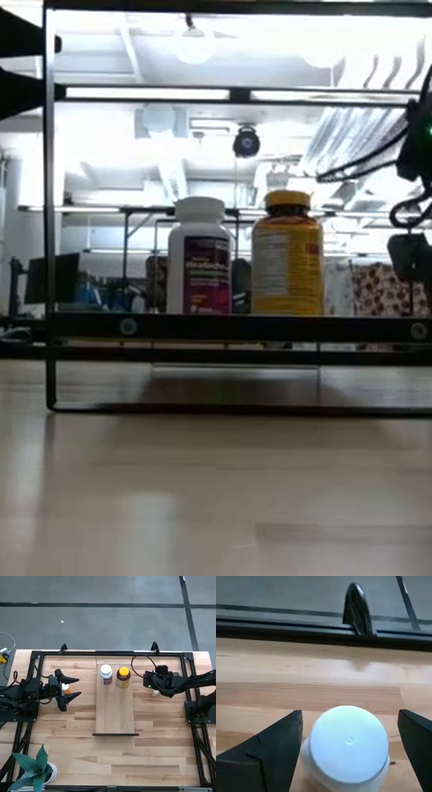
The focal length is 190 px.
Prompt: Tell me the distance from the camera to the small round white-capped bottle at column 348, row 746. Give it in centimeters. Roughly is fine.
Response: 11

